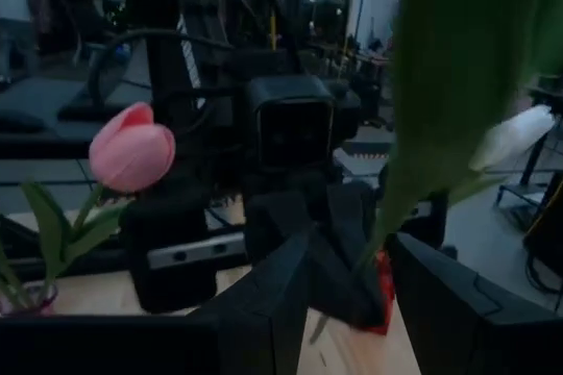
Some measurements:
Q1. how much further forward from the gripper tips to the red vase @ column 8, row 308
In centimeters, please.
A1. 10

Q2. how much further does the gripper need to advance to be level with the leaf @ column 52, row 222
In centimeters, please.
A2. 9

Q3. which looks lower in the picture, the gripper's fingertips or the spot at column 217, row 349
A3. the spot at column 217, row 349

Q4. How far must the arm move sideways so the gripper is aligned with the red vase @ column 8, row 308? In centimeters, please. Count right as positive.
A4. -24

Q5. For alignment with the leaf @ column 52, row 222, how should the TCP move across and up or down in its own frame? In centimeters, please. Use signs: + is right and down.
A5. -18, 4

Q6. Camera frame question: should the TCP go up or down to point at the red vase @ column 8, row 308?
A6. down

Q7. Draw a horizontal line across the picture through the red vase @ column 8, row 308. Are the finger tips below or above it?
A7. above

